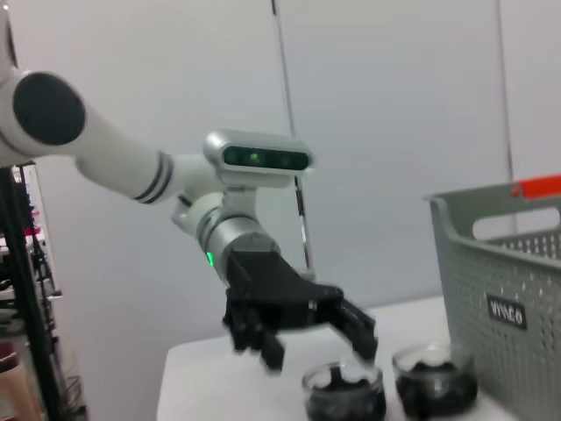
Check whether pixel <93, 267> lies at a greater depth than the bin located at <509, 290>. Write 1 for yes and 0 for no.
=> 1
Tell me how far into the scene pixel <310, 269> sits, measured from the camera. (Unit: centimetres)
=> 87.0 cm
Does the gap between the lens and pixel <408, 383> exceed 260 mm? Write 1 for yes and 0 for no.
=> 1
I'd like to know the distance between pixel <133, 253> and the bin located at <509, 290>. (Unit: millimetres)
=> 583 mm
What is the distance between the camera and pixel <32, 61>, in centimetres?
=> 78.6 cm
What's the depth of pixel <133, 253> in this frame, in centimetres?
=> 84.1 cm
